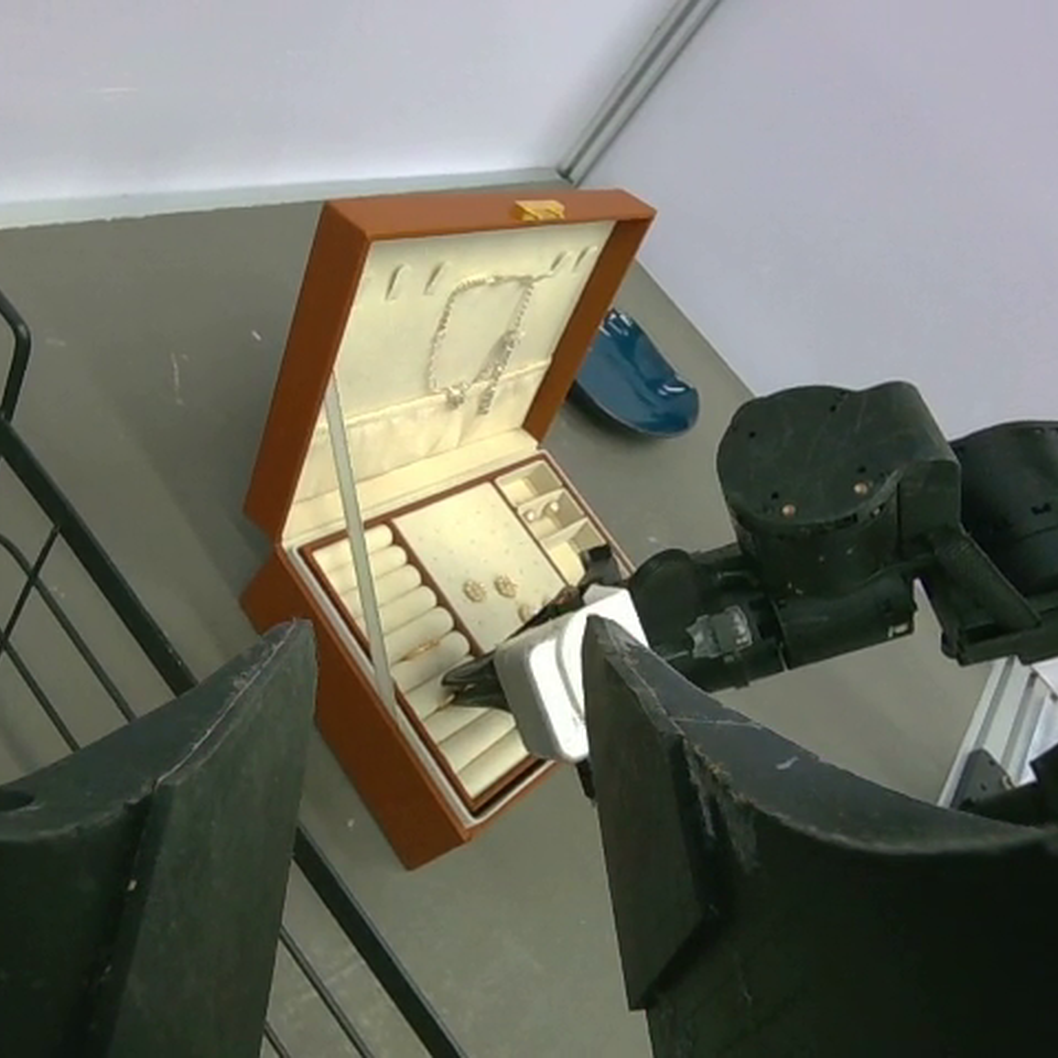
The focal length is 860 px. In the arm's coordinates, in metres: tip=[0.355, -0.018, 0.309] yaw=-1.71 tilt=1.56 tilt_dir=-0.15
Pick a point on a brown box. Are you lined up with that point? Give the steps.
Brown box: at (450, 309)
Where the gripper would land if lowered vertically: (125, 977)
Gap right in the image ~ 0.064 m
Gap up in the image ~ 0.283 m
Image right, in the arm's axes = (cos(yaw), sin(yaw)) = (cos(-1.71), sin(-1.71)) = (-0.139, -0.990)
Image up, in the arm's axes = (-sin(yaw), cos(yaw)) = (0.990, -0.139)
Move = gap right * image right + gap up * image up = 0.064 * (-0.139, -0.990) + 0.283 * (0.990, -0.139) = (0.271, -0.103) m
Target = tip + move = (0.355, -0.018) + (0.271, -0.103) = (0.626, -0.121) m
Distance to move = sqrt(0.271**2 + (-0.103)**2) = 0.290 m
Lined up (within 0.02 m)? 0.290 >= 0.02, so no
